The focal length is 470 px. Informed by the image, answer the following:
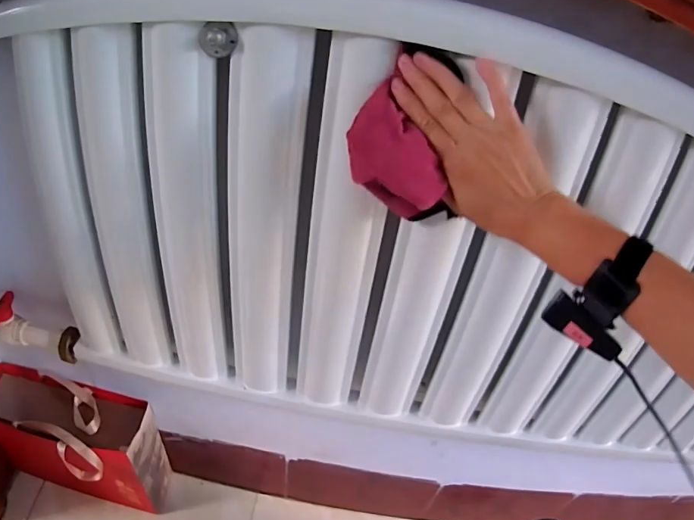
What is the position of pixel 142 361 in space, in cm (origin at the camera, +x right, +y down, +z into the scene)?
(-29.8, 14.1, 62.1)

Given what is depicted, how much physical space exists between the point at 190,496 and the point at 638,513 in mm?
1058

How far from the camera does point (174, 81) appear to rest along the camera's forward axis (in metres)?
0.378

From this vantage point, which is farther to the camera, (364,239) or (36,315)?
(36,315)

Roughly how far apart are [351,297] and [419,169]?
0.647 ft

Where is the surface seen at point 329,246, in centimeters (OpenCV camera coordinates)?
(-1.8, -1.3, 46.9)

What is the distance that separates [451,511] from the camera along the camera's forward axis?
86.6 cm

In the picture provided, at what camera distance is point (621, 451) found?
59.2 cm

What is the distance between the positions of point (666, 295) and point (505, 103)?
0.184 metres

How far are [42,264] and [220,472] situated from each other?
593mm

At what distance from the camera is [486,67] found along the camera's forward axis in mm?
321

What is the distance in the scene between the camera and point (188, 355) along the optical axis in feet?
1.957

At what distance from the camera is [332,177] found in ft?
1.379

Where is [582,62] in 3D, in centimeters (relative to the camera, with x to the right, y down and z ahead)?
(19.5, -17.2, 33.3)

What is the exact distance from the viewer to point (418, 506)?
2.784 ft

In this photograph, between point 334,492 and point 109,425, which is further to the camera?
point 334,492

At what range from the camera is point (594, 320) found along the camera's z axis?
325 millimetres

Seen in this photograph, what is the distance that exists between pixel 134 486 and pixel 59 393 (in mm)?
234

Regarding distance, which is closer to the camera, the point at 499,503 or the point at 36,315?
the point at 36,315

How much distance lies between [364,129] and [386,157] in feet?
0.097

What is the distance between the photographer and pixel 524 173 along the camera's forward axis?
1.101 ft

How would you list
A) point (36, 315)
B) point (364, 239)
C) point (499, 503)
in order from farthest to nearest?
point (499, 503) → point (36, 315) → point (364, 239)

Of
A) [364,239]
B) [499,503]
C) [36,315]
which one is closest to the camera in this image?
[364,239]
